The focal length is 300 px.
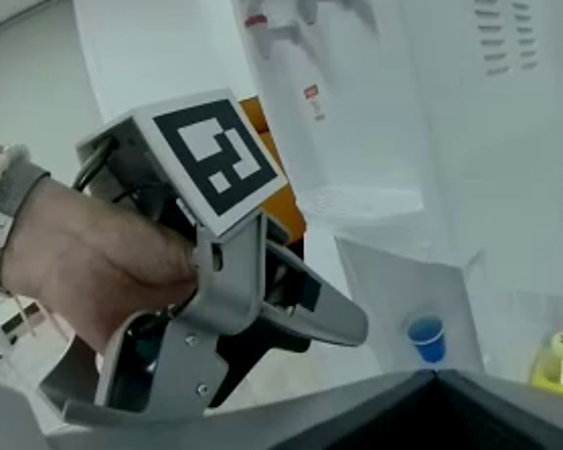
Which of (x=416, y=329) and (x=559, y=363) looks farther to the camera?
(x=416, y=329)

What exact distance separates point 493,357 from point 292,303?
296mm

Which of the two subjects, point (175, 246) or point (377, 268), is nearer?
point (175, 246)

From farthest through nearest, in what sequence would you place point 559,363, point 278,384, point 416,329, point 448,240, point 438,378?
point 278,384
point 416,329
point 559,363
point 448,240
point 438,378

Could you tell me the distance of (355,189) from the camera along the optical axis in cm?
36.2

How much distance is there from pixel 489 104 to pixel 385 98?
9.5cm

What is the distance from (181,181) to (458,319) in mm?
512

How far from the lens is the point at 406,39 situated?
0.175m

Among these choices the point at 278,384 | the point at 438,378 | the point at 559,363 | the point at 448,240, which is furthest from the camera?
the point at 278,384

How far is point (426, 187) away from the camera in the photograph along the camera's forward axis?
0.714 ft

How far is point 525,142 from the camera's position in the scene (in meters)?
0.251

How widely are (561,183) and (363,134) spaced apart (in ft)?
1.026

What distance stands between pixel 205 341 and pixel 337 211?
21.0cm

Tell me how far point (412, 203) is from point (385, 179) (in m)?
0.061

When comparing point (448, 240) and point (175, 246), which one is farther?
point (448, 240)

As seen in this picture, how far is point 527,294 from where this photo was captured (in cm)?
29.5

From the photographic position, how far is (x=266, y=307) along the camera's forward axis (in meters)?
0.161

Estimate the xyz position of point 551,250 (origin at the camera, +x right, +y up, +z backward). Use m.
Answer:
(0.374, -0.040, -0.317)

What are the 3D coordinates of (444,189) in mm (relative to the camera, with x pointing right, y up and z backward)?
(118, 28, -205)

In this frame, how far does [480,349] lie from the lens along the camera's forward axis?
30.8cm

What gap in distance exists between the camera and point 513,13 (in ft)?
0.703

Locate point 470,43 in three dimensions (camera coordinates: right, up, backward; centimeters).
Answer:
(14.1, 15.6, -19.7)

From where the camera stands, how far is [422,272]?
48.1 cm
